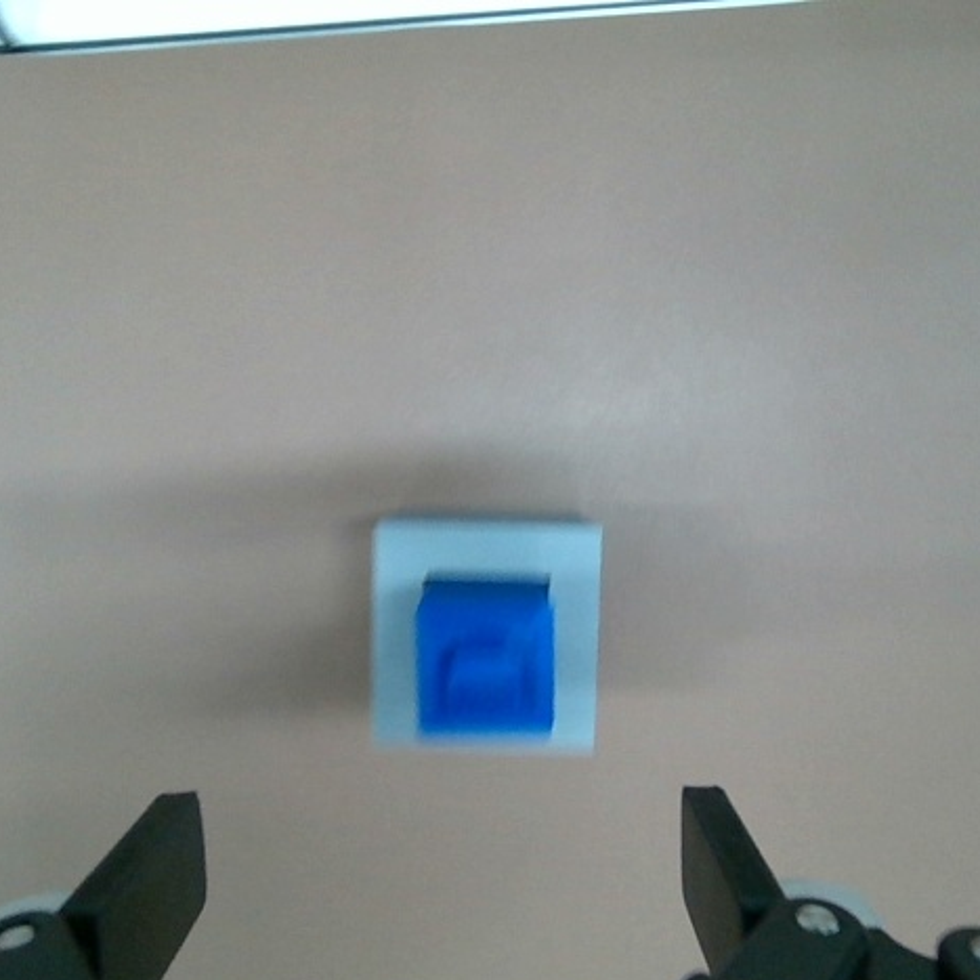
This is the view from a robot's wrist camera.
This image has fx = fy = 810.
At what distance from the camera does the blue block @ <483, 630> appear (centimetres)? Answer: Looks like 29.4 centimetres.
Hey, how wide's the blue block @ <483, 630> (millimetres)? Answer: Best guess: 49 millimetres.
